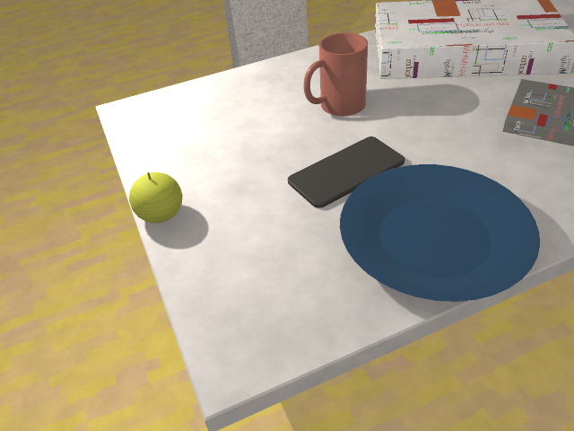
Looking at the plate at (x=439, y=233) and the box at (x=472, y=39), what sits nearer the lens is the plate.
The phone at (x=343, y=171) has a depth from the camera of 715 mm.
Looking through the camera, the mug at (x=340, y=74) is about 778 mm away.
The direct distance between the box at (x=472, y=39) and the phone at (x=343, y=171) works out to 350 mm.
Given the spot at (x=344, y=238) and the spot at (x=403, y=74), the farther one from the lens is the spot at (x=403, y=74).
